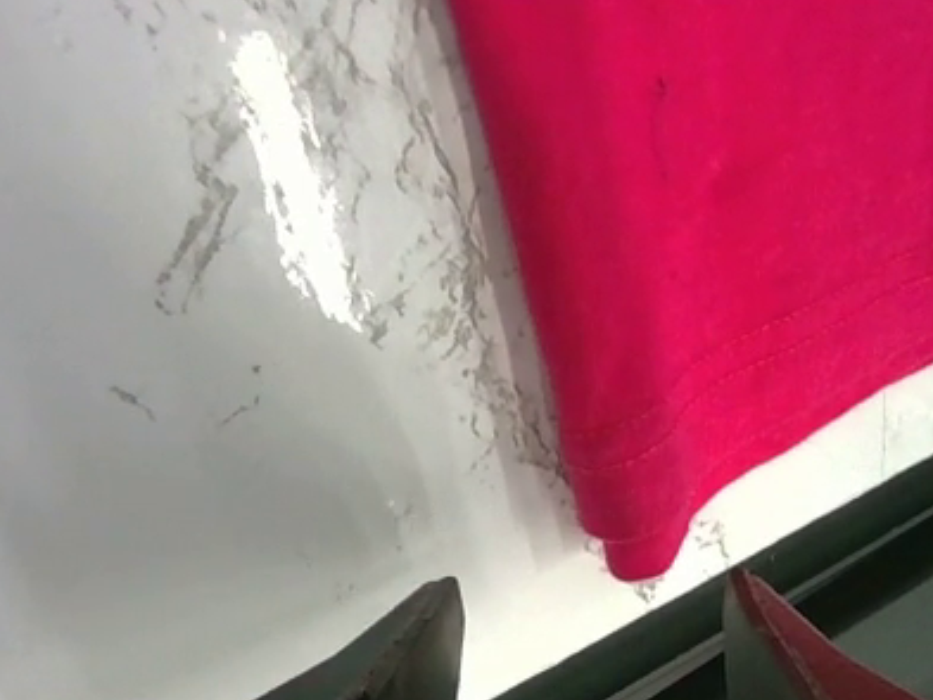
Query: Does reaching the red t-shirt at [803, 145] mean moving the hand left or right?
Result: Right, no doubt.
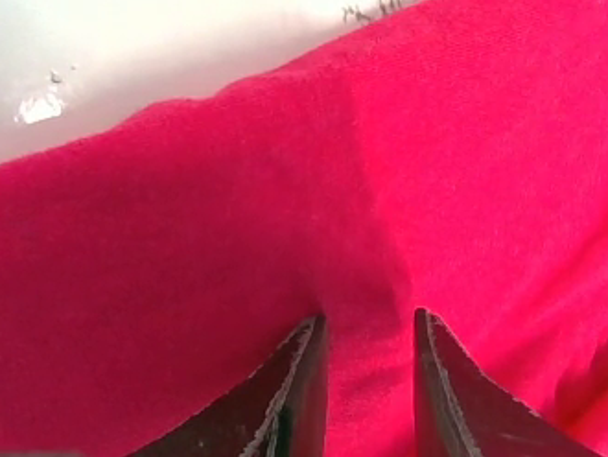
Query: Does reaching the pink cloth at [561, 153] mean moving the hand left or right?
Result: Right, no doubt.
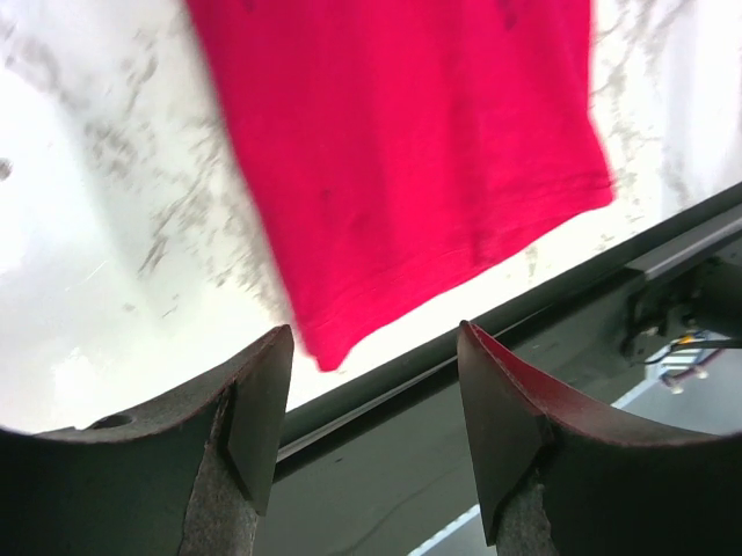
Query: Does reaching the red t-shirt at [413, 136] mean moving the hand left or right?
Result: Right, no doubt.
